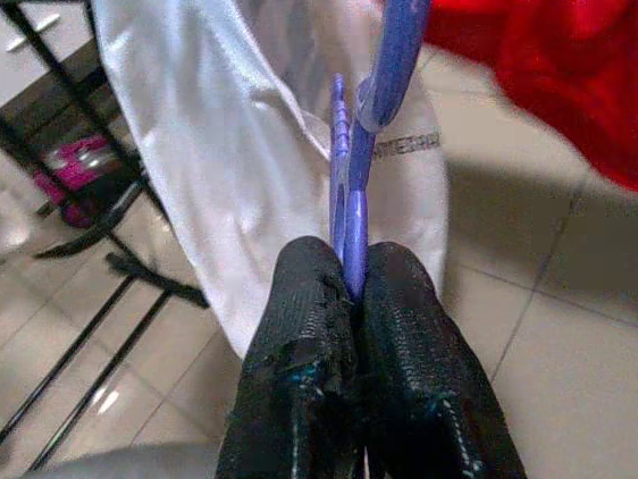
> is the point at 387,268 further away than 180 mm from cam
No.
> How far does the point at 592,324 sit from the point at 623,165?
Roughly 629 mm.
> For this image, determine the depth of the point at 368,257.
Roughly 83 mm.
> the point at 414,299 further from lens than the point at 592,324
No.
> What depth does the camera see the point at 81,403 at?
Roughly 1027 mm.
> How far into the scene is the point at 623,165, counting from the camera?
Roughly 321 mm.
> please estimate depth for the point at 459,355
Roughly 63 mm.
